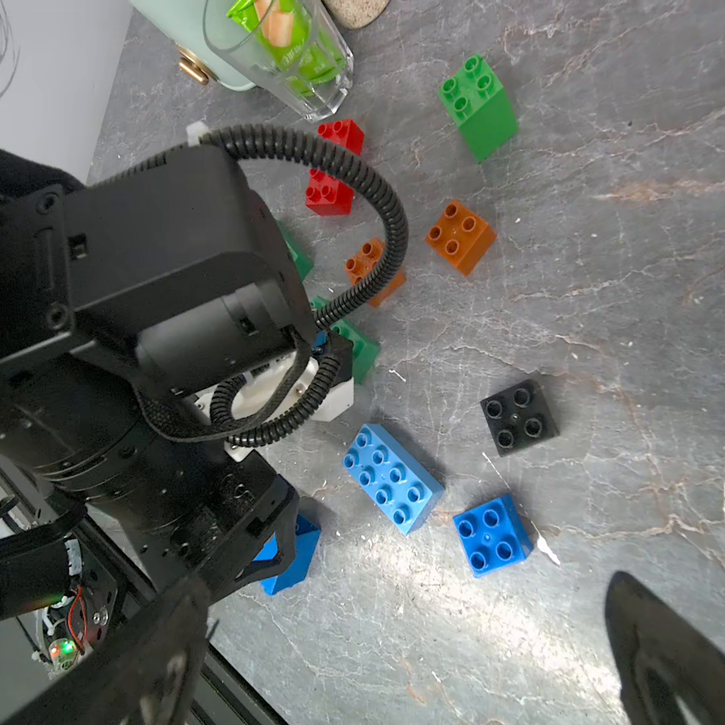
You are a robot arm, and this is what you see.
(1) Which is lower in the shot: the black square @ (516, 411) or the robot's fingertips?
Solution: the robot's fingertips
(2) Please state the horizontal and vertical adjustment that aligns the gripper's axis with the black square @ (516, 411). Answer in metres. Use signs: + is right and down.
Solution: (0.059, 0.035)
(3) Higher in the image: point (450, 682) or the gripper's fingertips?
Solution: the gripper's fingertips
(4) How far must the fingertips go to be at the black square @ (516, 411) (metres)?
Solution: 0.144
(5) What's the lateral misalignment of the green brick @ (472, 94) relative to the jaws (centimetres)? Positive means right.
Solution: 3.7
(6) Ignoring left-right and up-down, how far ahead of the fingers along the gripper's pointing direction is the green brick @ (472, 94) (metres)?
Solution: 0.219
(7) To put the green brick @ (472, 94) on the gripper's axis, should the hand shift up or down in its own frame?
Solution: up
